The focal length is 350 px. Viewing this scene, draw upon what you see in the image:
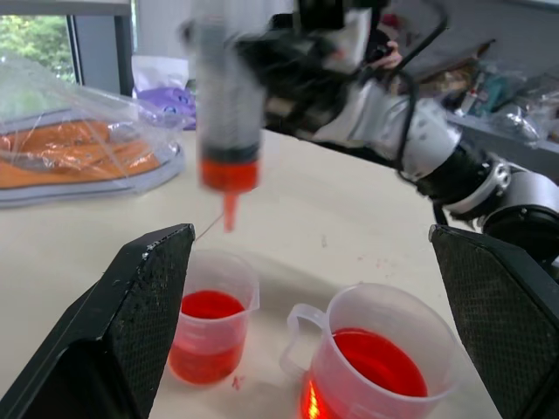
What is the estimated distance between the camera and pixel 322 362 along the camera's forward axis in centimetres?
22.3

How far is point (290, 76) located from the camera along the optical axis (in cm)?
19.3

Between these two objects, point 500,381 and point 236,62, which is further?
point 236,62

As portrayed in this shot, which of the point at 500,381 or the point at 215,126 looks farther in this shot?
the point at 215,126

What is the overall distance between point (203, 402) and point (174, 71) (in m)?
0.601

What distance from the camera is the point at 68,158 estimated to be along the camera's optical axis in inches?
17.60

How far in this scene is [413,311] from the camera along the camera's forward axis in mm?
258

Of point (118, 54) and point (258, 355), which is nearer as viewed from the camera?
point (258, 355)

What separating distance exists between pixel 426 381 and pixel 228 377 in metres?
0.154

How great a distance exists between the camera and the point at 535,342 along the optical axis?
6.0cm

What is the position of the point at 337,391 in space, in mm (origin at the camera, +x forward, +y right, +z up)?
(213, 35, -112)

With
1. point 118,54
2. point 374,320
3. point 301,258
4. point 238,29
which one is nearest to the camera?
point 238,29

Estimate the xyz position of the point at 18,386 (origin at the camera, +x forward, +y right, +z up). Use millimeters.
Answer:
(52, -40, -26)

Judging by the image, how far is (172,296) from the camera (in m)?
0.084

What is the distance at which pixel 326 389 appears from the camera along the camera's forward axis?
221 mm

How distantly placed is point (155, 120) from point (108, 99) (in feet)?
0.224

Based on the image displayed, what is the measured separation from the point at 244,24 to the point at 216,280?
200mm

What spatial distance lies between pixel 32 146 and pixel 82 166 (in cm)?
5.9

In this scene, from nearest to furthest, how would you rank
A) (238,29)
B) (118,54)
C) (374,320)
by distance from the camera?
(238,29)
(374,320)
(118,54)

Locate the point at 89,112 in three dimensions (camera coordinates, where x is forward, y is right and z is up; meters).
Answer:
(0.475, -0.266, 0.139)

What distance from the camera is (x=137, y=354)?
0.212ft

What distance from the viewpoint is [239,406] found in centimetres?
26.7

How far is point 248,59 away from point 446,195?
20.4 cm
